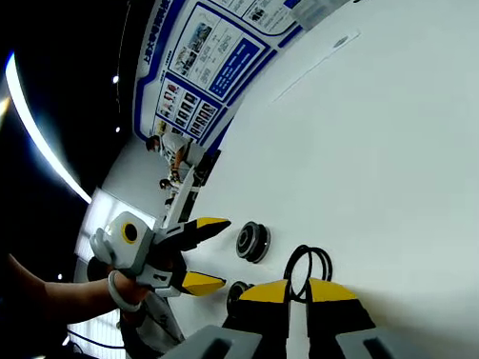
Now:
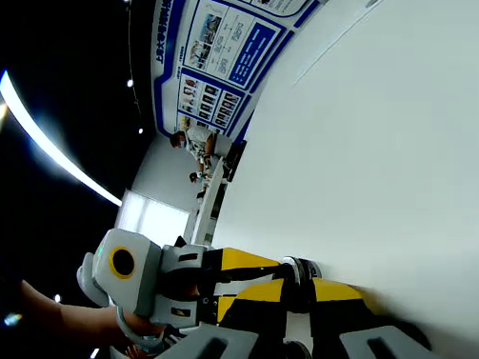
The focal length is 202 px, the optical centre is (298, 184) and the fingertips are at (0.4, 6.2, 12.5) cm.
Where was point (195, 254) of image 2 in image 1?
[179, 227]
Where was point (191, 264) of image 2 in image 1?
[177, 232]
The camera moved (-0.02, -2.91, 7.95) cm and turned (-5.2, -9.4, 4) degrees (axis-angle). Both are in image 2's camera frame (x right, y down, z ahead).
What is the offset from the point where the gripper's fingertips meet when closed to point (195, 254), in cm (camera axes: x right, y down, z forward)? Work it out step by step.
Same point in image 1: (179, 227)
Lens distortion: too large to triangulate
Estimated depth: about 15.6 cm
Right of the camera: about -9.1 cm
Down from the camera: about 6.2 cm
Offset = (right, down, depth) - fingertips = (-9.1, 6.2, 15.6) - (0.4, 6.2, 12.5) = (-9.5, 0.0, 3.1) cm
Would the fingertips close on that exact spot? no
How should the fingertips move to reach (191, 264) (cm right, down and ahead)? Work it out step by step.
Same point in image 1: (177, 232)
Lens distortion: too large to triangulate
Estimated depth: about 15.0 cm
Right of the camera: about -9.3 cm
Down from the camera: about 7.0 cm
Offset = (right, down, depth) - fingertips = (-9.3, 7.0, 15.0) - (0.4, 6.2, 12.5) = (-9.7, 0.8, 2.5) cm
Would the fingertips close on that exact spot? no
